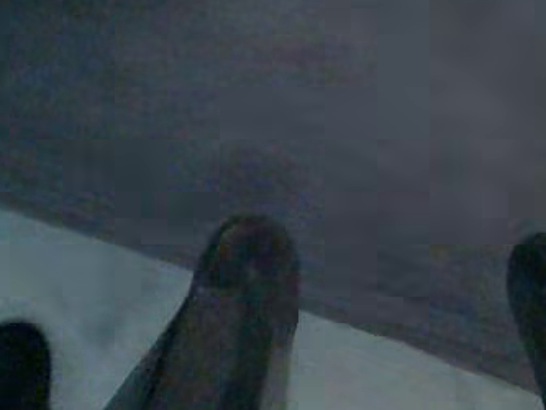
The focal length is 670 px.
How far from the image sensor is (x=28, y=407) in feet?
2.03

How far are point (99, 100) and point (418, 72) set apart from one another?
12.8 cm

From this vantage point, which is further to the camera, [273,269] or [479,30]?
[479,30]

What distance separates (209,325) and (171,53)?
0.20 metres

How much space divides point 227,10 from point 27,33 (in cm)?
8.0

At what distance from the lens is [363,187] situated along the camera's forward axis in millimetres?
264

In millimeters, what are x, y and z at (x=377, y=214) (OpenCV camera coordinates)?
(43, 3, 268)

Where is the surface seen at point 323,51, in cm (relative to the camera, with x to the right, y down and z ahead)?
(1.9, -5.6, 24.2)

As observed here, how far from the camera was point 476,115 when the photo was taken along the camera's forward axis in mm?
241

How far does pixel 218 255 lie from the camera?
0.09 meters

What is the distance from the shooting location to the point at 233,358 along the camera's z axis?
67 mm

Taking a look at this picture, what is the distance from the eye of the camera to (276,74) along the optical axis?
24.9cm

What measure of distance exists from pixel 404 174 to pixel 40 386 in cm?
48.0

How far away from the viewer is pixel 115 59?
260 millimetres

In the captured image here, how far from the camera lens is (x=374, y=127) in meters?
0.25

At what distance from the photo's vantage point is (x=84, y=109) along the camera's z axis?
27.6 centimetres

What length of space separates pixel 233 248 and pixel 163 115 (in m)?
0.19

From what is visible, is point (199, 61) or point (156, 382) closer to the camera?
point (156, 382)

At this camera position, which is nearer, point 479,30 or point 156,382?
point 156,382

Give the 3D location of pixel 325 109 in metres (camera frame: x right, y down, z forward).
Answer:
(0.020, -0.037, 0.251)

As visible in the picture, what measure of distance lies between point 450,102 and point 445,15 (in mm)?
31
